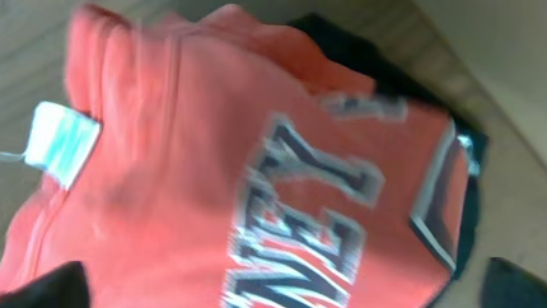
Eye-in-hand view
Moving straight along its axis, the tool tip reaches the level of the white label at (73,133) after 0.104 m.
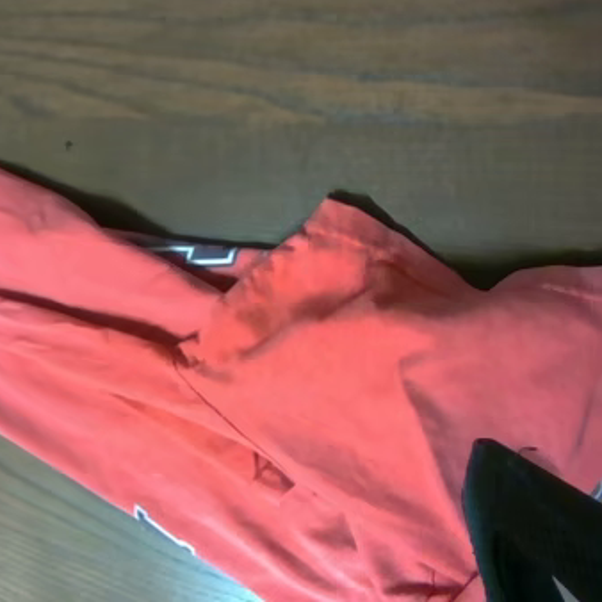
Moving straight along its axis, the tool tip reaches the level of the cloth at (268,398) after 0.165 m.
